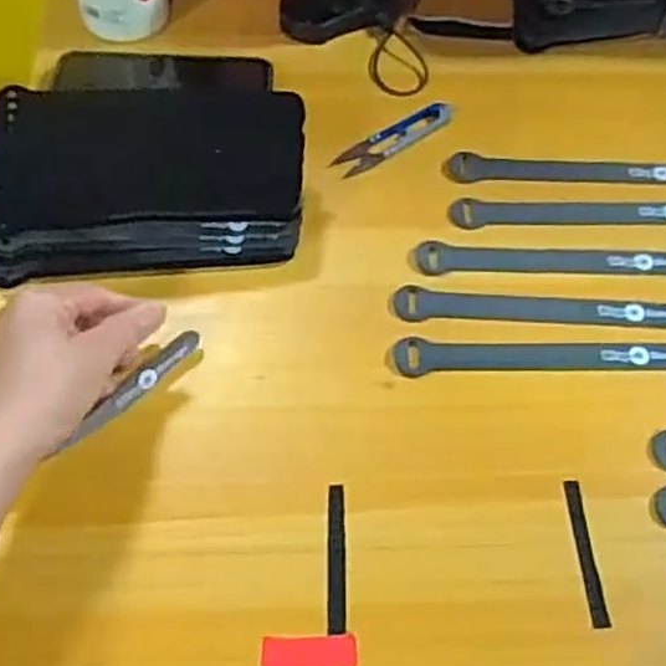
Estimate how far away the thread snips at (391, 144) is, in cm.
60.9
